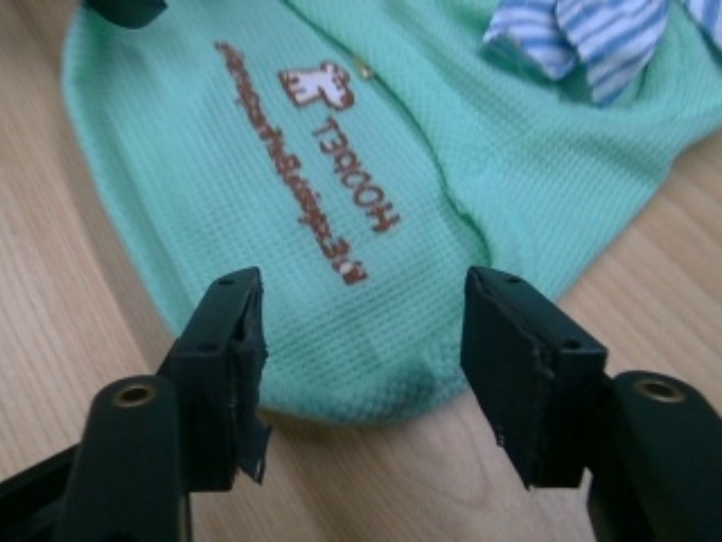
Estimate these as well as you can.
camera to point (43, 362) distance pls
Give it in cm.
11.8 centimeters
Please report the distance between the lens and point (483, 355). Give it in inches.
3.5 inches
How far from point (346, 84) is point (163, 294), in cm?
9.2 centimeters
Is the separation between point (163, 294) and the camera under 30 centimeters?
yes
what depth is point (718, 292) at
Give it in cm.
16.1 centimeters
